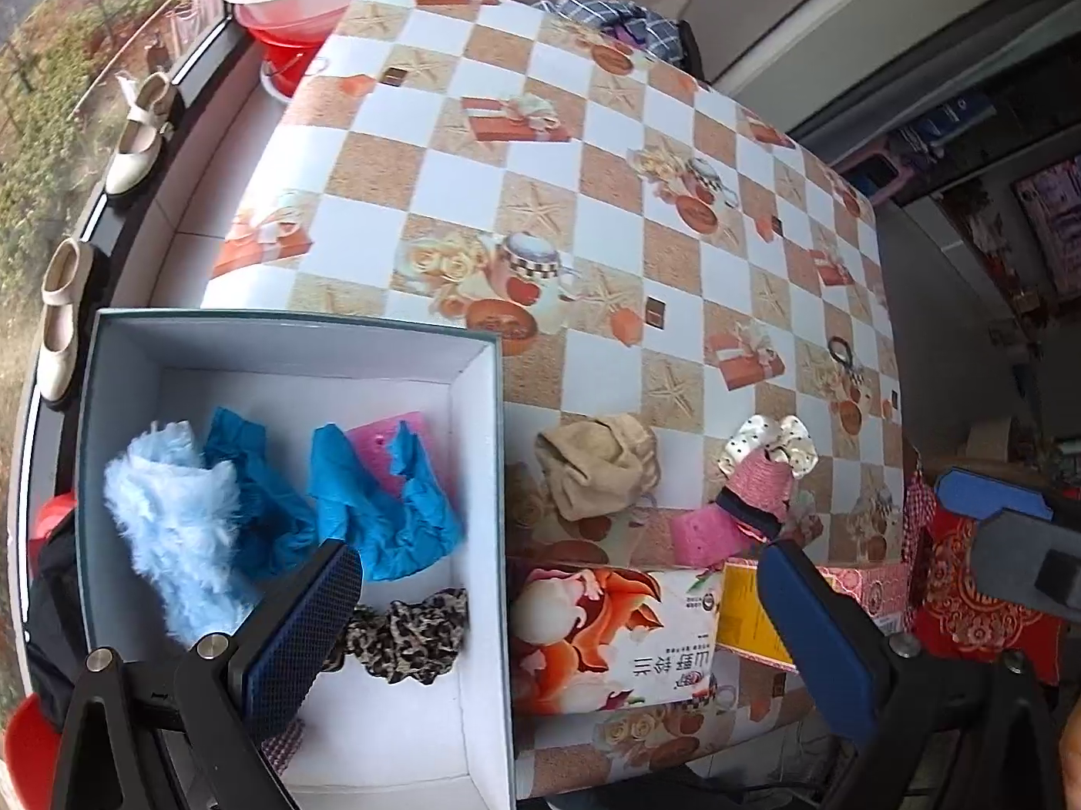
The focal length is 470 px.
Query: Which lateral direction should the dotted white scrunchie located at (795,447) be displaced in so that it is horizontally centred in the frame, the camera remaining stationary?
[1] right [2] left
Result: 2
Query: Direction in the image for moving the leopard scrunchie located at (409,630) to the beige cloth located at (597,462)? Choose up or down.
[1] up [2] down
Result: 1
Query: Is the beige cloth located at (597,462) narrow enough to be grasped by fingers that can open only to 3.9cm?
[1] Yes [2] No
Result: 2
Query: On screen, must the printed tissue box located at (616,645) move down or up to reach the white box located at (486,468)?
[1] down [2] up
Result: 2
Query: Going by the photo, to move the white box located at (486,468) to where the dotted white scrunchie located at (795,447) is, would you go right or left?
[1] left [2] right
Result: 2
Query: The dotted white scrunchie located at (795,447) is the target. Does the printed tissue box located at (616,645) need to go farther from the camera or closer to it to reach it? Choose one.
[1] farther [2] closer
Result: 1
